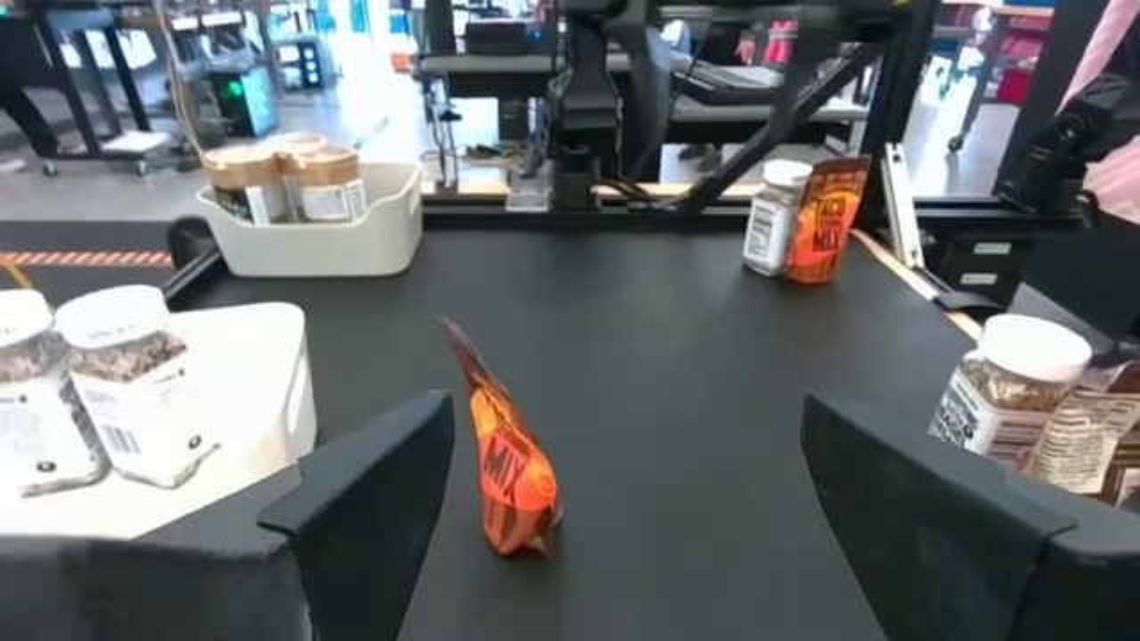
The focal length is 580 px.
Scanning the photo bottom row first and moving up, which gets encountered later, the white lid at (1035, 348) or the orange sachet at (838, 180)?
the orange sachet
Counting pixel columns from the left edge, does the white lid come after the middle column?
yes
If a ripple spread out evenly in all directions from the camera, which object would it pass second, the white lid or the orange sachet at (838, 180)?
the orange sachet
